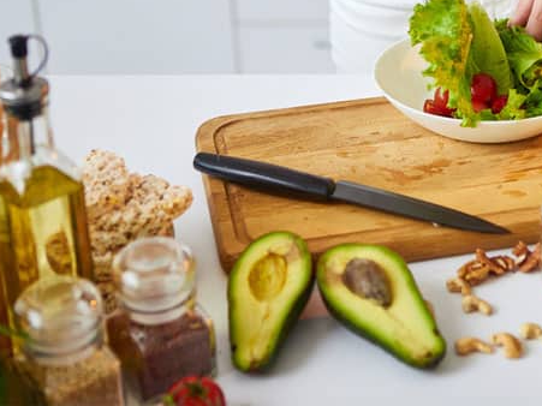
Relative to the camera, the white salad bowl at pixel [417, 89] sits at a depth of 6.2 feet.
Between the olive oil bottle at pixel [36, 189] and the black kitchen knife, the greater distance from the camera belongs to the black kitchen knife.
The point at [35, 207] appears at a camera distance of 4.6 feet.
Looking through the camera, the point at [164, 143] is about 6.0 feet away.
